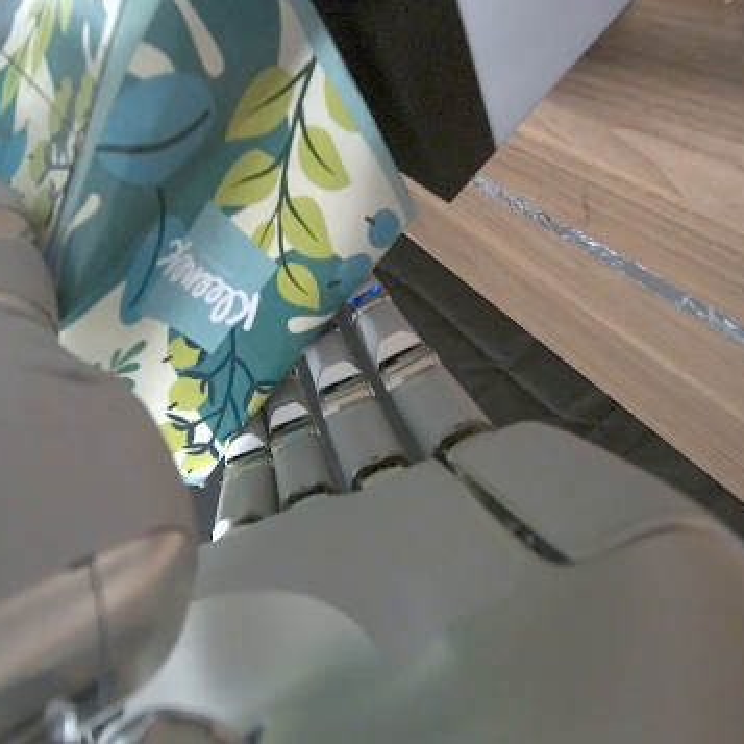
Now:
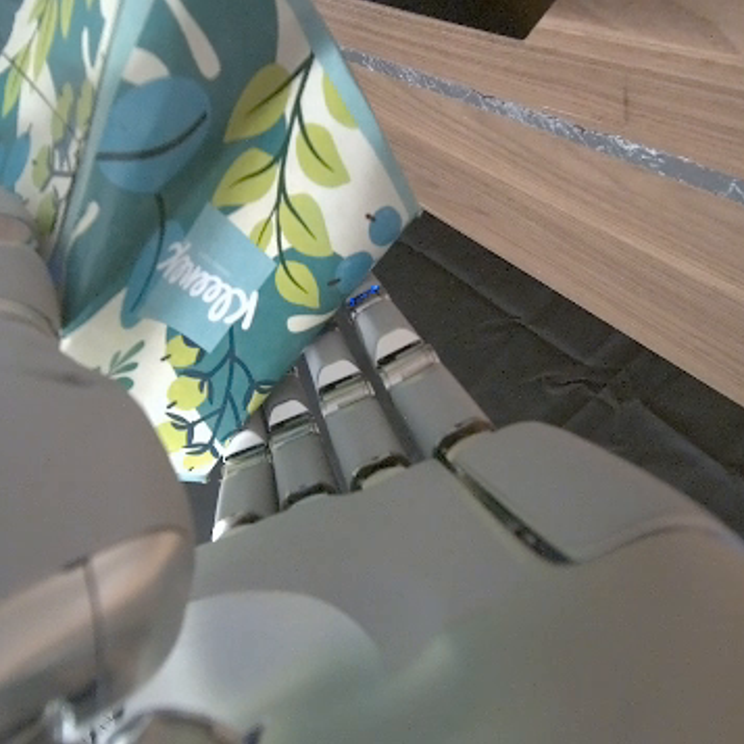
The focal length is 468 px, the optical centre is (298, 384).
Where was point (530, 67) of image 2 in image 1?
[499, 156]
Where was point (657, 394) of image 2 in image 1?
[629, 455]
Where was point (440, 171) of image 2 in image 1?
[425, 215]
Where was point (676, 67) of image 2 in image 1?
[627, 191]
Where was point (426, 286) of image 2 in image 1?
[411, 321]
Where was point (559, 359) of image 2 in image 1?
[536, 409]
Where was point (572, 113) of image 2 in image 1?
[538, 201]
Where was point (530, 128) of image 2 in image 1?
[502, 203]
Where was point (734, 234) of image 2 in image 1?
[691, 339]
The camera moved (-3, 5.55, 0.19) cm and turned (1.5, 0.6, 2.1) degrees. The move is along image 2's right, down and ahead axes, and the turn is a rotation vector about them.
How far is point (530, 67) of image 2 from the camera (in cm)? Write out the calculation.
Match in image 1: (499, 156)
Lens distortion: small, but non-square pixels can throw off triangulation
Depth ≈ 29.9 cm
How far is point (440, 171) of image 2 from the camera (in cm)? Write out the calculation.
Match in image 1: (425, 215)
Lens distortion: small, but non-square pixels can throw off triangulation
Depth ≈ 53.1 cm
